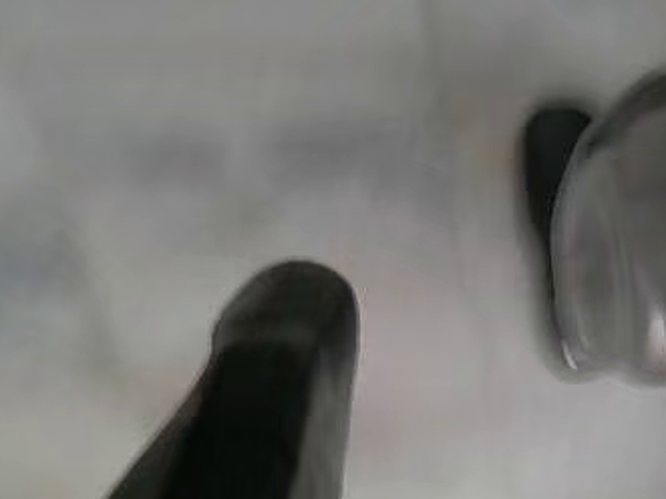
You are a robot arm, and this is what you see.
1. Distance of the surface at (443, 483) from the lens?
25.5 inches.
2. the depth at the surface at (435, 39)?
22.0 inches.
3. What's the camera's distance to the surface at (244, 238)?
24.8 inches.
4. Measure how far the surface at (443, 483) and the surface at (244, 238) are from each other.
9.9 inches.
5. what is the distance from camera to the surface at (73, 353) minus the distance to the surface at (544, 79)
5.7 inches.
